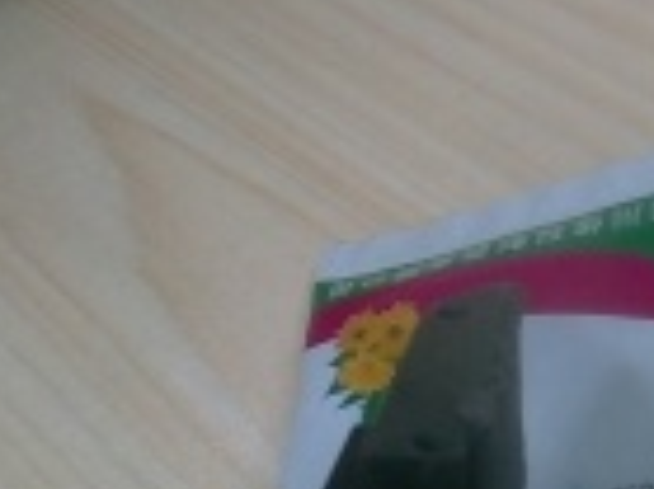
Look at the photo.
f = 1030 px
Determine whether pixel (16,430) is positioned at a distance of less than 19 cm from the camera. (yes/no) Yes
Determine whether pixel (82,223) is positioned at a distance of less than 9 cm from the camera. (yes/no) No
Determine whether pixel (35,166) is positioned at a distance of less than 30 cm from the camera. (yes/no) Yes
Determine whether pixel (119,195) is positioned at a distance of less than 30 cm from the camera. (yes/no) Yes
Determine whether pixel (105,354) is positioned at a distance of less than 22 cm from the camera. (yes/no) Yes
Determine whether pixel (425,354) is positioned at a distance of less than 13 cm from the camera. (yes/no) Yes
